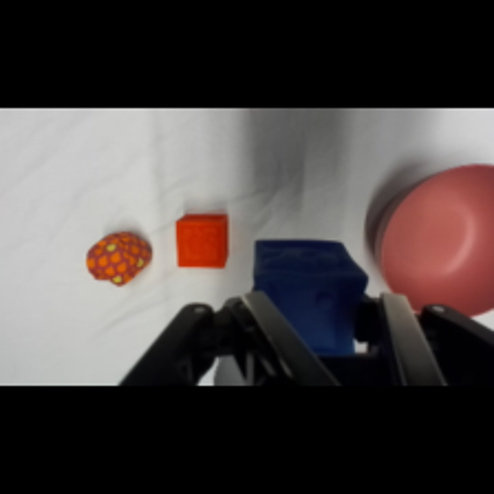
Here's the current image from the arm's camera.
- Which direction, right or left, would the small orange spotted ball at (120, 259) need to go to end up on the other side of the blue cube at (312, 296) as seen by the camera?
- right
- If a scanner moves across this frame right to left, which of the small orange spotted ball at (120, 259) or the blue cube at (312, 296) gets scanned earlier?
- the blue cube
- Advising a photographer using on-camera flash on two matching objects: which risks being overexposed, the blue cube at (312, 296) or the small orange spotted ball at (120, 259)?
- the blue cube
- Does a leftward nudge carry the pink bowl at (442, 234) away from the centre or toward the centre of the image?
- toward the centre
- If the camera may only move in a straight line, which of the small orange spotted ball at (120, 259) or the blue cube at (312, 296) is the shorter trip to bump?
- the blue cube
